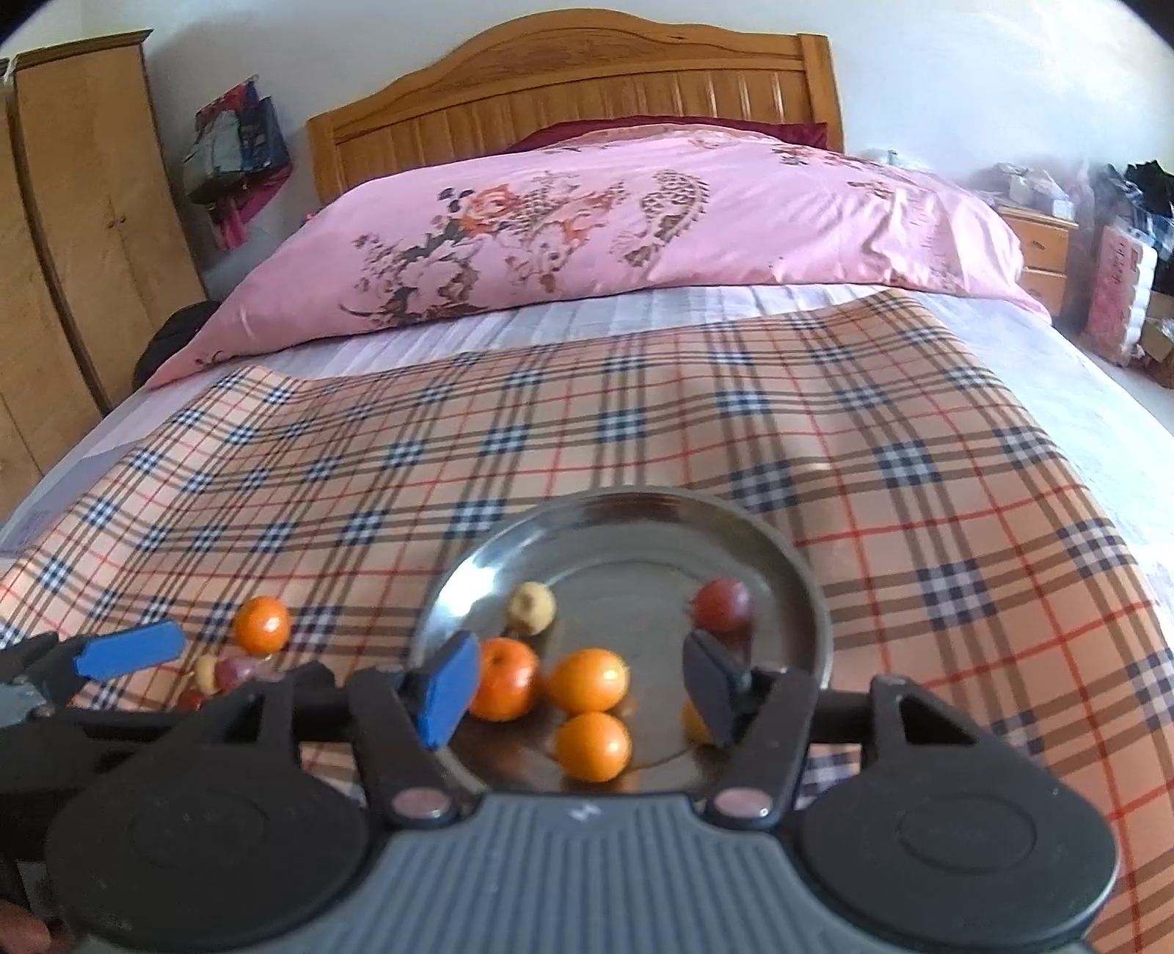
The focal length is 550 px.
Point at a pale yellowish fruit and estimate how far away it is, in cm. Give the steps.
Position in the image: (533, 607)
Edge pixels: (508, 600), (555, 616)
Size in the image = √((555 - 508)² + (616 - 600)²) = 50 px
Real size ≈ 2.7 cm
Depth = focal length × real size / size in the image = 550 × 2.7 / 50 = 29.7 cm
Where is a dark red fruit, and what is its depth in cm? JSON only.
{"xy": [723, 604], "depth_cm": 27.2}
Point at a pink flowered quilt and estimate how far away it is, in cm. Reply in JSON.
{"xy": [624, 213], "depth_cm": 73.9}
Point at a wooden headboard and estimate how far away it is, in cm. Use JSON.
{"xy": [588, 81], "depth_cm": 144.4}
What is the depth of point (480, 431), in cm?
47.8
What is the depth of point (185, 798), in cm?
4.7
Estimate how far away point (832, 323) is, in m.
0.532
